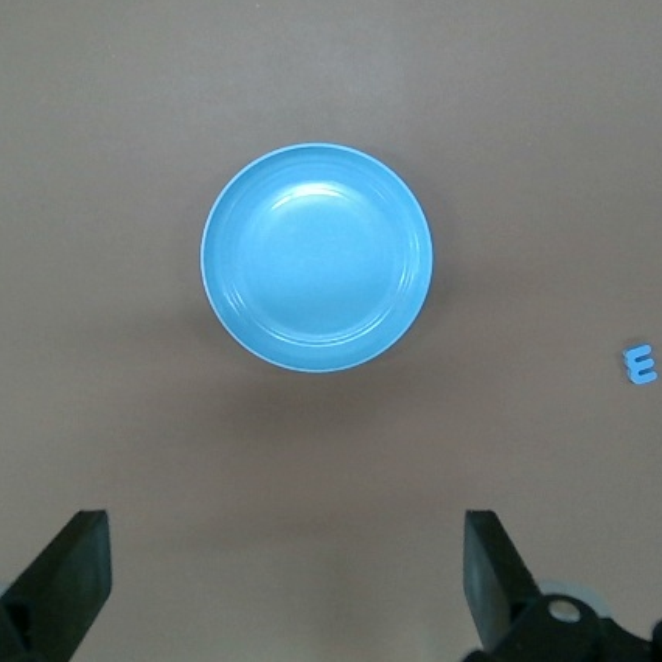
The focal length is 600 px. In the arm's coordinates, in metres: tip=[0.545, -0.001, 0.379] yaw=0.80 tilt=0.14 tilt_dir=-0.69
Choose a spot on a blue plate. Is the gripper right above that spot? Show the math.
Blue plate: at (316, 246)
Spot straight below the gripper: (309, 269)
Offset right in the image ~ 0.007 m
Offset up in the image ~ 0.020 m
Image right, in the arm's axes = (cos(yaw), sin(yaw)) = (cos(0.80), sin(0.80)) = (0.697, 0.717)
Image up, in the arm's axes = (-sin(yaw), cos(yaw)) = (-0.717, 0.697)
Move = offset right * image right + offset up * image up = 0.007 * (0.697, 0.717) + 0.020 * (-0.717, 0.697) = (-0.009, 0.019) m
Goal = tip + move = (0.545, -0.001) + (-0.009, 0.019) = (0.536, 0.018) m
Length of the move = sqrt((-0.009)**2 + 0.019**2) = 0.021 m
Lined up (within 0.02 m)? 0.021 >= 0.02, so no
